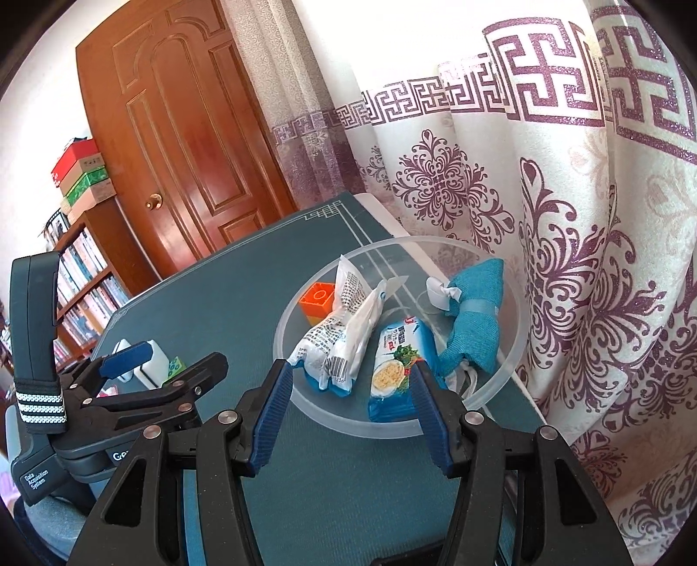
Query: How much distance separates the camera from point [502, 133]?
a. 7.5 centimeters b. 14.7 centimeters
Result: b
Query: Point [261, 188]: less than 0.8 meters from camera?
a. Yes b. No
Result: b
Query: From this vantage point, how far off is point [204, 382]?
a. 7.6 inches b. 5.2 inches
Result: b
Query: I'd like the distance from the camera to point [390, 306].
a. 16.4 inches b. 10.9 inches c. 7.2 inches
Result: b
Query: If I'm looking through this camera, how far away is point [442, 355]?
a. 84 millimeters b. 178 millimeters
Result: b
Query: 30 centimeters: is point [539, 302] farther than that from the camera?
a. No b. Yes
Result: a
